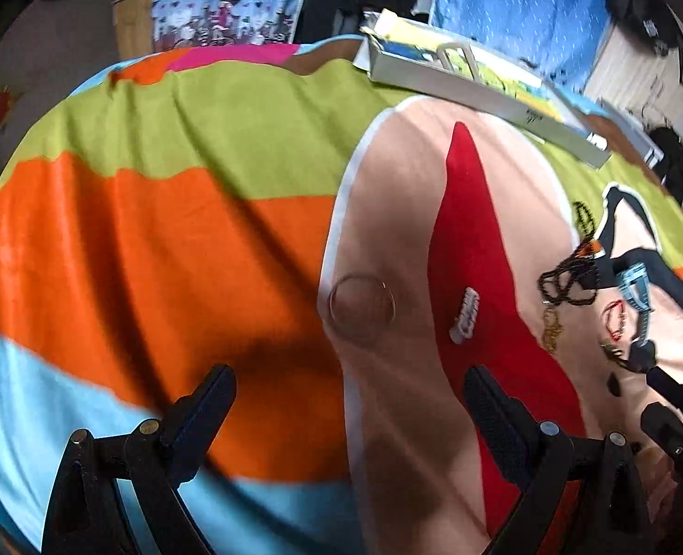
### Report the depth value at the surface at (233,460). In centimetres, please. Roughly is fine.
Approx. 11 centimetres.

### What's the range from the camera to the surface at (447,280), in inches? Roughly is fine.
Approx. 9 inches.

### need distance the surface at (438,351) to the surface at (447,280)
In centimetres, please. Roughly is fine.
Approx. 6 centimetres.

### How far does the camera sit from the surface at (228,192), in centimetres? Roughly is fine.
Approx. 20 centimetres.

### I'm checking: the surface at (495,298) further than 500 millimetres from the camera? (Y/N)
N.

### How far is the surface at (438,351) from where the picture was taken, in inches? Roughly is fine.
Approx. 7 inches.

